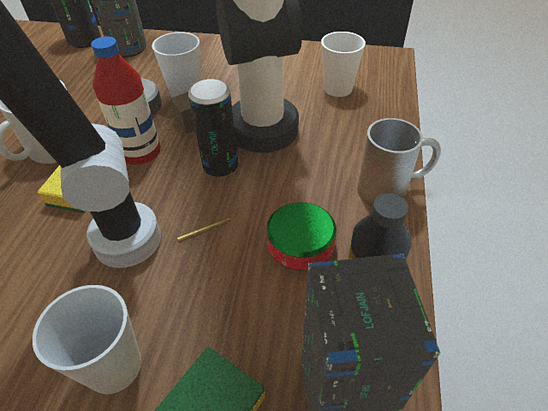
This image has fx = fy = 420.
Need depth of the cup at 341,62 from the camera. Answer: About 0.690 m.
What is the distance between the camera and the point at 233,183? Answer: About 0.611 m.
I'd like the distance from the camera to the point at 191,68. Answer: About 0.691 m.
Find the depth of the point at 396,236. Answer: About 0.383 m.
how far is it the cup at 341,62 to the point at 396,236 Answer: About 0.403 m.
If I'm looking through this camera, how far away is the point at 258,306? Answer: About 0.481 m.
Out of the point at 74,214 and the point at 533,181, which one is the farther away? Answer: The point at 533,181.
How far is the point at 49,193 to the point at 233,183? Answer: About 0.244 m.
